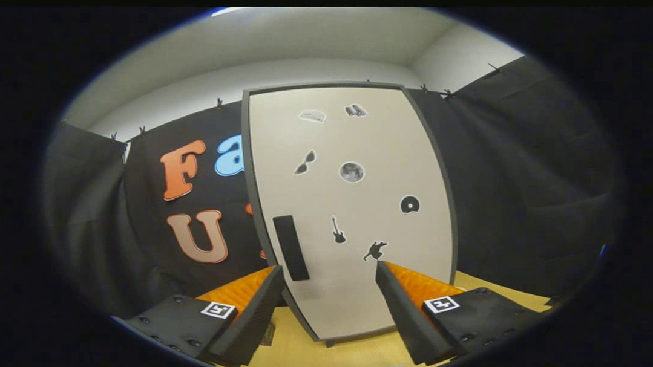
Between the dark upright handle at (290,248) and the tall cabinet at (353,216), how far is it? Use a full sentence.
The segment joining the tall cabinet at (353,216) and the dark upright handle at (290,248) has a length of 0.128 m.
Given the dark upright handle at (290,248) and the spot at (469,194), return the one closer to the camera. Use a full sentence.
Between the dark upright handle at (290,248) and the spot at (469,194), the lens is nearest to the dark upright handle at (290,248).
How far is the spot at (314,259) away from the spot at (290,225)? Use a full sentence.
From the spot at (314,259) to the spot at (290,225) it is 0.091 m.
Which of these is closer to the viewer: the spot at (426,271) or the spot at (290,225)? Use a full sentence.
In the depth comparison of the spot at (426,271) and the spot at (290,225), the closer one is the spot at (290,225).
What's the depth of the tall cabinet at (353,216) in this frame? Use a full sentence.
The tall cabinet at (353,216) sits 0.349 m from the camera.
